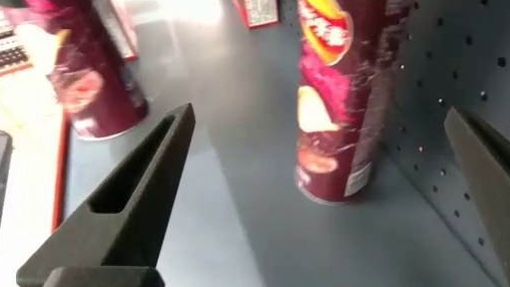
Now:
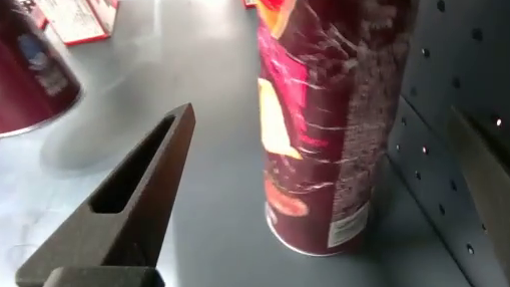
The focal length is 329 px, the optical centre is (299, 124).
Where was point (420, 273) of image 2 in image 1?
[404, 209]
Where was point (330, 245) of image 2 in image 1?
[345, 194]
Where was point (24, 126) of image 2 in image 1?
[119, 132]
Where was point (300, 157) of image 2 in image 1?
[338, 129]
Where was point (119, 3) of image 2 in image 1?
[137, 27]
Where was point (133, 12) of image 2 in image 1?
[152, 35]
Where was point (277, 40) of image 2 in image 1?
[329, 66]
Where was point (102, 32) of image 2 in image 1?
[131, 53]
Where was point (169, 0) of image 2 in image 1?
[181, 24]
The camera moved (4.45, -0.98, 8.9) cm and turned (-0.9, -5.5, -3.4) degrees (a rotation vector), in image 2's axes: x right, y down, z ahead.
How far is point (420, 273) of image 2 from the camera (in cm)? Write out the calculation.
Same point in image 1: (404, 209)
Lens distortion: small
With the camera's turn undone = (404, 209) rotated by (0.9, 5.5, 3.4) degrees = (434, 214)
Shift in y = 214 − 273 = -59 px
Pixels from centre = 214 − 124 = 90 px
Depth = (focal length × move down − pixels from centre × move ahead) / shift = (329 × (-0.98) − 90 × 8.9) / (-59) = (-322.42 − 801) / (-59) = -1123.42 / (-59) = 19.0 cm
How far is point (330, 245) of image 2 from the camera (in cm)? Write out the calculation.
Same point in image 1: (345, 194)
Lens distortion: small
With the camera's turn undone = (345, 194) rotated by (0.9, 5.5, 3.4) degrees = (373, 193)
Shift in y = 193 − 245 = -52 px
Pixels from centre = 193 − 124 = 69 px
Depth = (focal length × move down − pixels from centre × move ahead) / shift = (329 × (-0.98) − 69 × 8.9) / (-52) = (-322.42 − 614.1) / (-52) = -936.52 / (-52) = 18.0 cm
